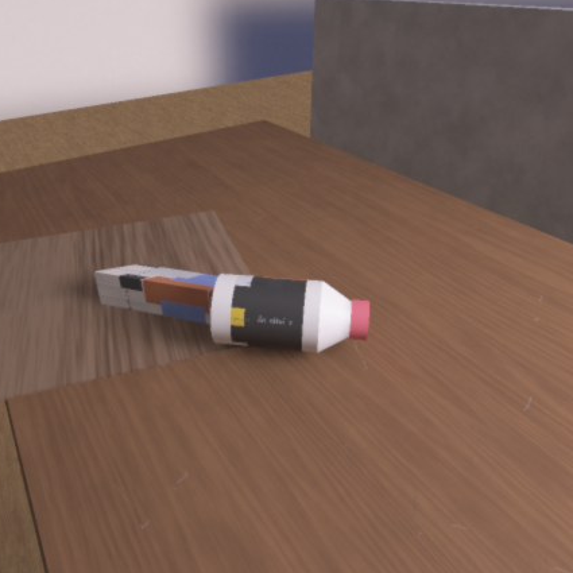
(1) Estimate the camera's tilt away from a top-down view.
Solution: About 56 deg
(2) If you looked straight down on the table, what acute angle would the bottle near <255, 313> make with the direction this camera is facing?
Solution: About 84 deg
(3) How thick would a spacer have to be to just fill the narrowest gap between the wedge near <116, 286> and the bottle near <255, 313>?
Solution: About 0.9 centimeters
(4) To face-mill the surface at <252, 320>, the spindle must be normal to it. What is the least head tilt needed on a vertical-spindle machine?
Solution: About 67 deg
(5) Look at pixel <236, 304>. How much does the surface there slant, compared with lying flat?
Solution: About 44 deg
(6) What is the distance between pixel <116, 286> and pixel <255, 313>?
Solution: About 14.2 centimeters
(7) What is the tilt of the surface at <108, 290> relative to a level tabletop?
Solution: About 90 deg
